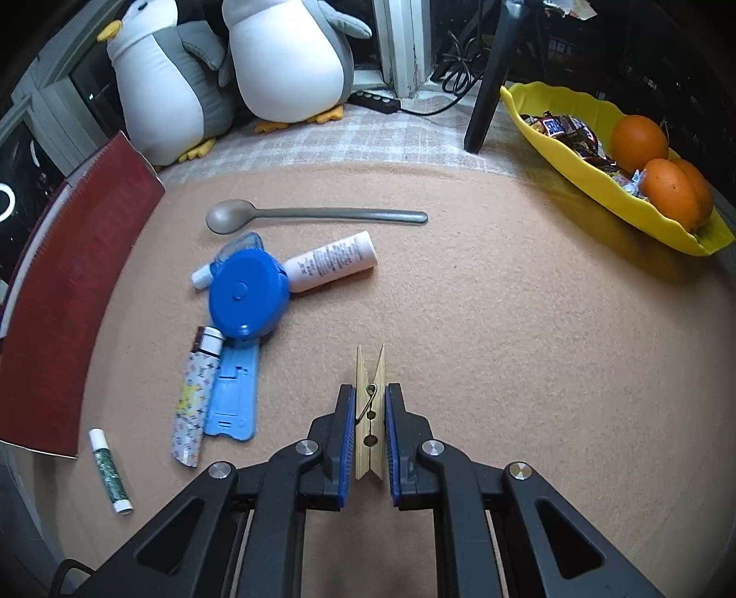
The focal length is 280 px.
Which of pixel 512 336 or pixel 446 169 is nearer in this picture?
pixel 512 336

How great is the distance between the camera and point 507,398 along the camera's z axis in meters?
0.128

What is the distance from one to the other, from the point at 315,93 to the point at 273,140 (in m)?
0.068

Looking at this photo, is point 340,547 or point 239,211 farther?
point 239,211

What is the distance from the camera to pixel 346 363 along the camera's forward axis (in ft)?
0.477

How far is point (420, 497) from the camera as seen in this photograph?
61 mm

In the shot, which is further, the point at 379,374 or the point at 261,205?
the point at 261,205

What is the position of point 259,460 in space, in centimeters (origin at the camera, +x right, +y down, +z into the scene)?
(-5.8, 7.4, 12.9)

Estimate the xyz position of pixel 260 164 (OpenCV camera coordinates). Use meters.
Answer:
(-0.106, -0.151, 0.231)

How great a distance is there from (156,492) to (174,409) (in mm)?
65

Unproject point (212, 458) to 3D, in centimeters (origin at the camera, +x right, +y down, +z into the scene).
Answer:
(-9.0, 7.9, 13.1)

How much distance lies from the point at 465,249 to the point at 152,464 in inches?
9.85

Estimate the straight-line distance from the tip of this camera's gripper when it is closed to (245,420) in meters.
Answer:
0.069

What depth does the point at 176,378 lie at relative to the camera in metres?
0.153

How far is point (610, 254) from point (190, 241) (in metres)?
0.333

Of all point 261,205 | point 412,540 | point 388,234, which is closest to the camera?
point 412,540

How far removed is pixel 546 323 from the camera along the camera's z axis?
0.456ft

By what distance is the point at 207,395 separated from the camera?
134mm

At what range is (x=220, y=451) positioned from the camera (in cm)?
13.3

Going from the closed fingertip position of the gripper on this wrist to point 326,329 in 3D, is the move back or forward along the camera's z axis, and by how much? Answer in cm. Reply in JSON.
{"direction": "forward", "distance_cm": 2.5}

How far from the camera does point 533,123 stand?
16.4cm

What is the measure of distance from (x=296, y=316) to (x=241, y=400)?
5.7cm

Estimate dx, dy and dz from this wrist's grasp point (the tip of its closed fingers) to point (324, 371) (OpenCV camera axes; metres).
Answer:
(-0.025, -0.010, 0.016)

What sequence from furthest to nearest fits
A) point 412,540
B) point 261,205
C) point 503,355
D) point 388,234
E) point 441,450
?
1. point 261,205
2. point 388,234
3. point 503,355
4. point 412,540
5. point 441,450

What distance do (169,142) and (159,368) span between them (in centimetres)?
28.1

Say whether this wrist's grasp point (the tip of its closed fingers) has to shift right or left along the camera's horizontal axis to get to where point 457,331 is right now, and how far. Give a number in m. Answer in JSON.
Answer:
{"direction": "right", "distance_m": 0.045}

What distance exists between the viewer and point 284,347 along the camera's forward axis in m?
0.153
